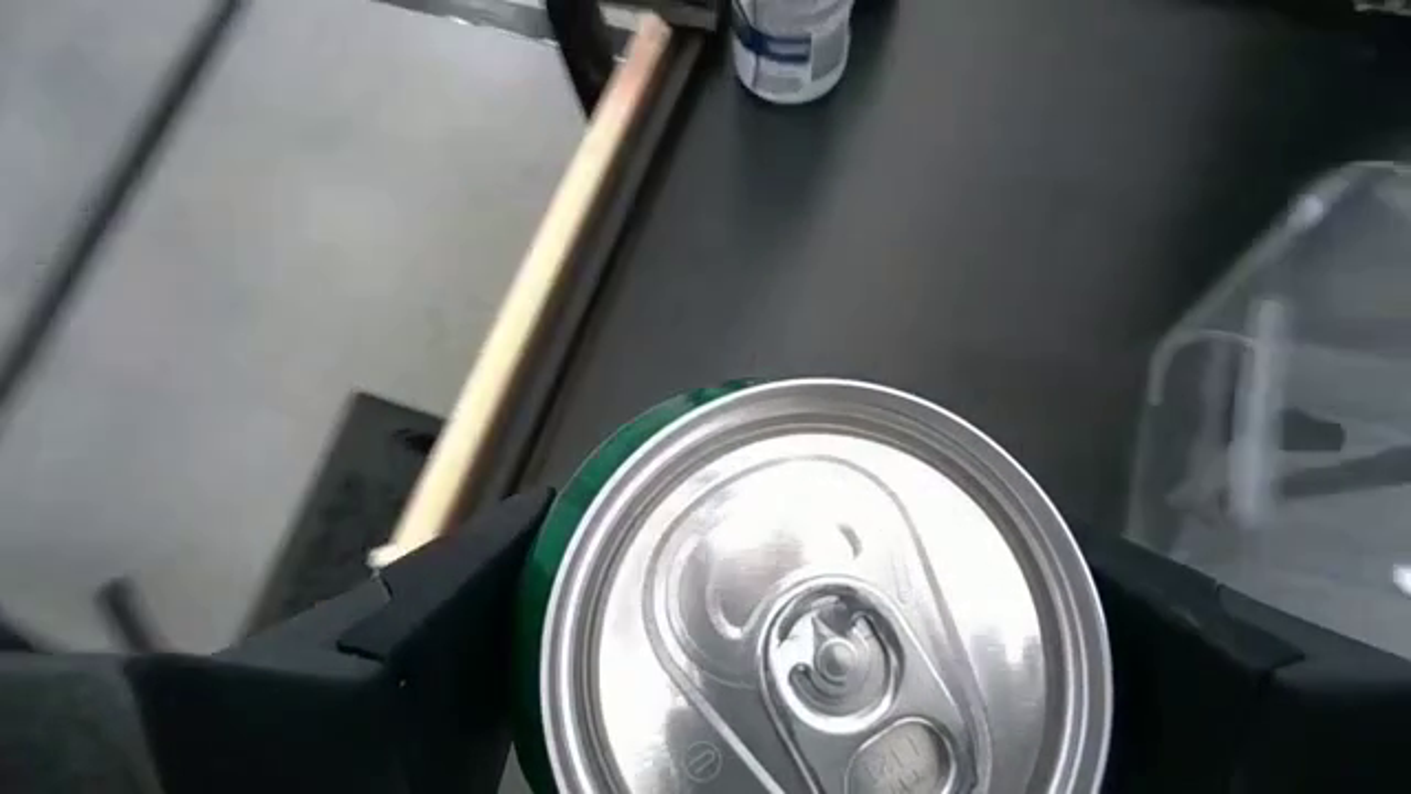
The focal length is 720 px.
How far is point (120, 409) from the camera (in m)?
1.221
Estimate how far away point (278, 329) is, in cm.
123.3
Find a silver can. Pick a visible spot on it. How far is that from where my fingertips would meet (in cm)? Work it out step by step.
Where the fingertips would meet: pixel (778, 529), depth: about 11.0 cm
Silver can: pixel (825, 631), depth: about 6.9 cm
Forward = object depth - fingertip depth = 6.9 - 11.0 = -4.1 cm
Right of the fingertips: about 0.1 cm
Down from the fingertips: about 0.3 cm
Straight-line distance = sqrt(forward^2 + right^2 + down^2) = sqrt((-4.1)^2 + 0.1^2 + 0.3^2) = 4.1 cm
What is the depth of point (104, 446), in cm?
120.5
